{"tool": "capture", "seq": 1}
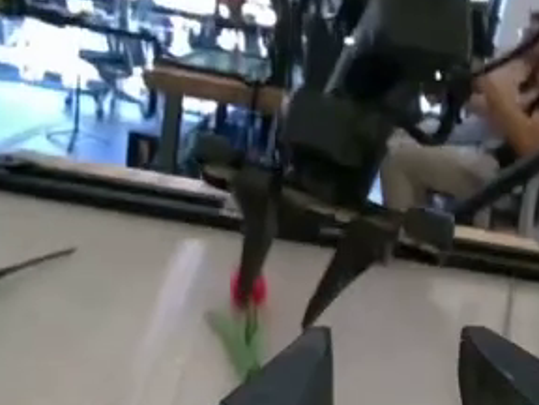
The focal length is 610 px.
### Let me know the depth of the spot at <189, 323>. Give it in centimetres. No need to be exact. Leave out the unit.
51

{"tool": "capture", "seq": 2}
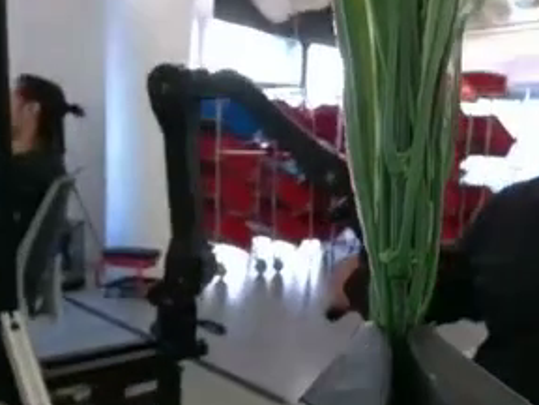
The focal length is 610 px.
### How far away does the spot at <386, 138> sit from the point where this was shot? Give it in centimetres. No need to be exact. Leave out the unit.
11

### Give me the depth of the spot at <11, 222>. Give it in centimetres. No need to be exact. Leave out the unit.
73

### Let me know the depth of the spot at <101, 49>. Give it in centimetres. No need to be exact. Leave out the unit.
453

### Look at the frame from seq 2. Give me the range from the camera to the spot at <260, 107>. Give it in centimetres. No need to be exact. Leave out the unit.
84

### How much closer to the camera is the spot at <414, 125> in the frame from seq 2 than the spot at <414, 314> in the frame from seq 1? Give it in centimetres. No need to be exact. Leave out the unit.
48

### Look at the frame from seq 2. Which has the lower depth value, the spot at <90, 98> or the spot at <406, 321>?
spot at <406, 321>

